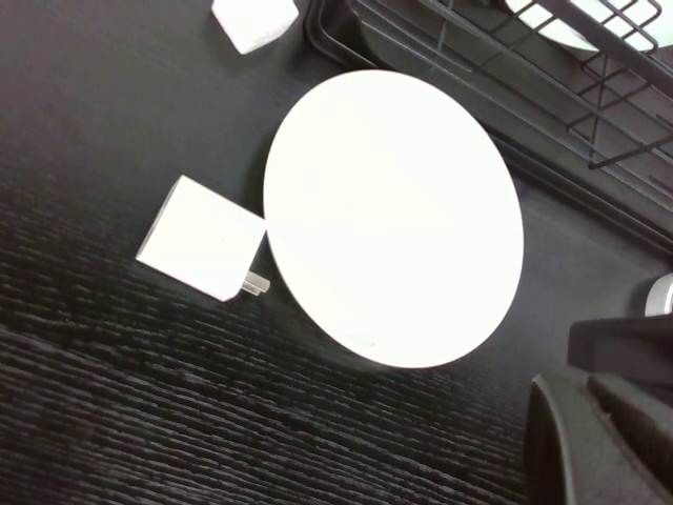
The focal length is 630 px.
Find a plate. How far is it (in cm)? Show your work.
Location: (394, 216)
Opposite edges: (393, 72), (393, 365)
Apparent size = 365 − 72 = 293 px
Physical size ≈ 19.2 cm
Depth = focal length × physical size / apparent size = 630 × 19.2 / 293 = 41.3 cm
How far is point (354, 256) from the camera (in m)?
0.402
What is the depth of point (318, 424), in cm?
36.9
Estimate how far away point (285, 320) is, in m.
0.375
